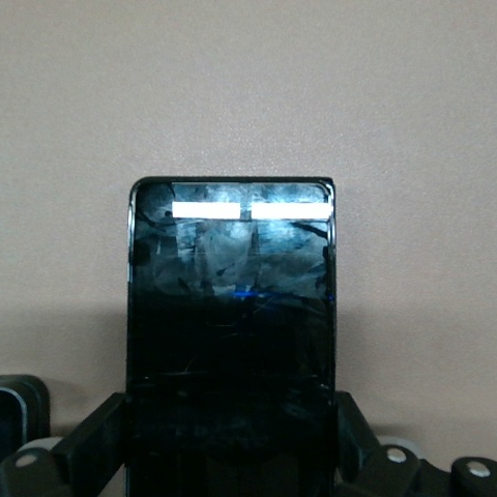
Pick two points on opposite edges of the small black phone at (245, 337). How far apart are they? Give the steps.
True size: about 6.5 cm
Opposite edges: (127, 337), (334, 337)
Size in pixels = 334 - 127 = 207 px
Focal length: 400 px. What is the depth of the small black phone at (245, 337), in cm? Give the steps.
Distance = focal length * true size / size in pixels = 400 * 6.5 / 207 = 12.6 cm
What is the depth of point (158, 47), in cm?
14.6
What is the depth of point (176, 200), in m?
0.126
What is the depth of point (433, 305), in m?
0.148
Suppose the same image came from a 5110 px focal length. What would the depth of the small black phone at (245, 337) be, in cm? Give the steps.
Distance = focal length * true size / size in pixels = 5110 * 6.5 / 207 = 160.5 cm
